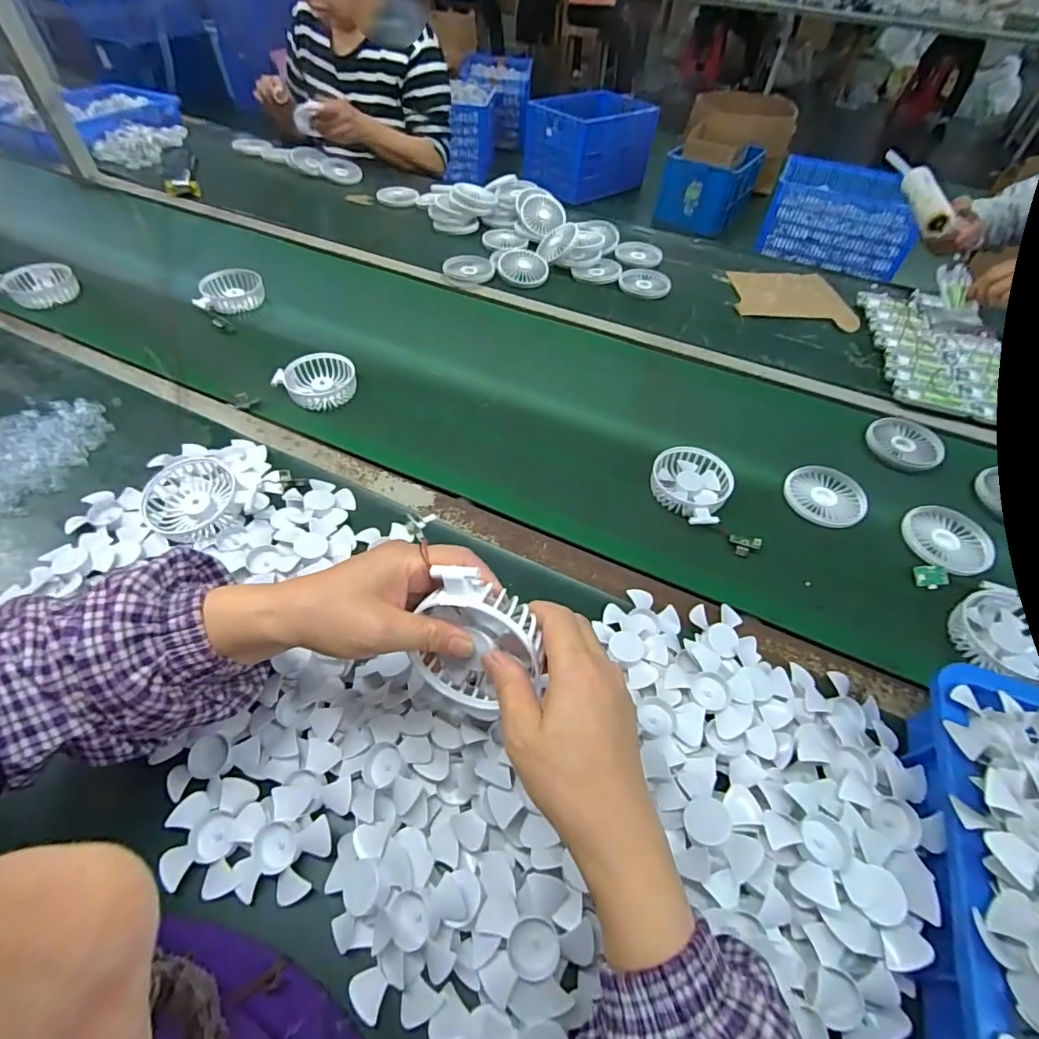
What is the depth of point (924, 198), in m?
0.842
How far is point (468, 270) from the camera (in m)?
0.859
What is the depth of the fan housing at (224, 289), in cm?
80.7
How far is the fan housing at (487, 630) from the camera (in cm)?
32.1
